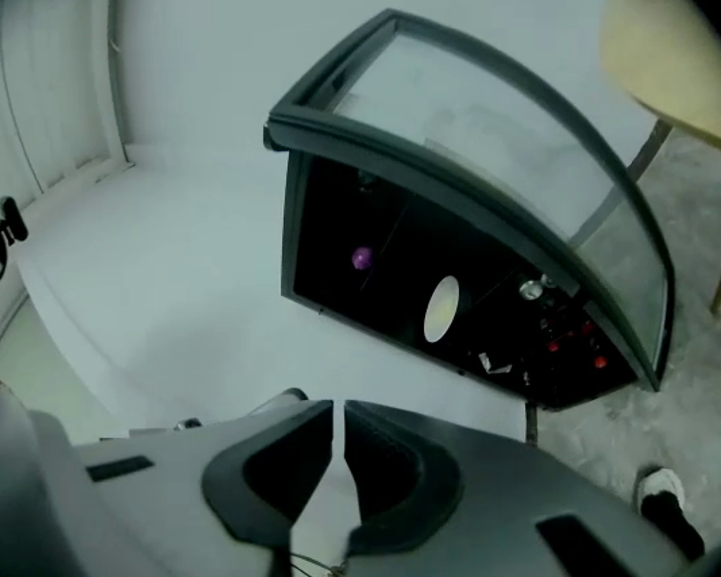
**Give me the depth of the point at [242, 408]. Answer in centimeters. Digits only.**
37.4

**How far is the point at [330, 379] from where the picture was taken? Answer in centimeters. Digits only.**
49.5

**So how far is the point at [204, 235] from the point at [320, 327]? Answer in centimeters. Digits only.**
58.3

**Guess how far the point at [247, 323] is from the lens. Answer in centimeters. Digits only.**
51.0

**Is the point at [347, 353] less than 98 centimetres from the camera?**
yes

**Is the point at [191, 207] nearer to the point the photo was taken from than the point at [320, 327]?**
no

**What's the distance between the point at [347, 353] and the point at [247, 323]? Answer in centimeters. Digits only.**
29.5

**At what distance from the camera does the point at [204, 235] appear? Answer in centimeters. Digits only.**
65.0

